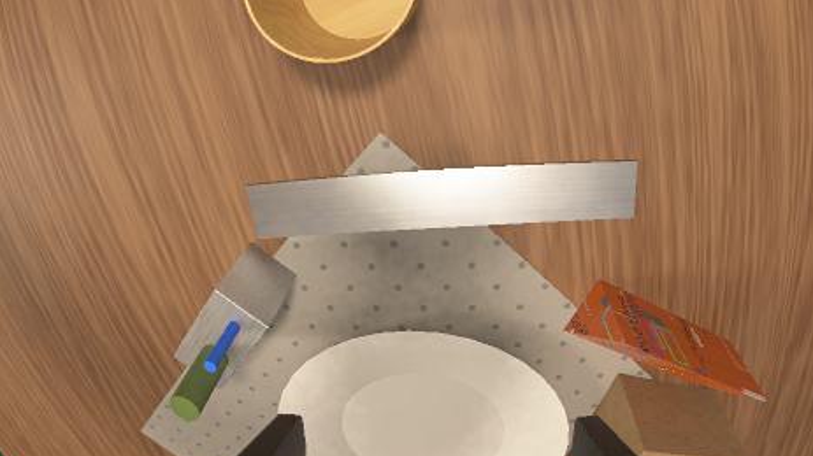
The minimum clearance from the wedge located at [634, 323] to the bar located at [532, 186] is 3.9 centimeters.
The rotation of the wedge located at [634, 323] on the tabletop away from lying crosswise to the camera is 23°.
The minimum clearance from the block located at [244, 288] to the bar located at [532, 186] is 0.6 centimeters.
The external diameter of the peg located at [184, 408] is 1.7 centimeters.
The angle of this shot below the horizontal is 64°.
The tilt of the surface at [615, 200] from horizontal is 0°.
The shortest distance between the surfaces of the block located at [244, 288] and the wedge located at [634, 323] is 16.2 centimeters.
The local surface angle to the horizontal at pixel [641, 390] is 90°.
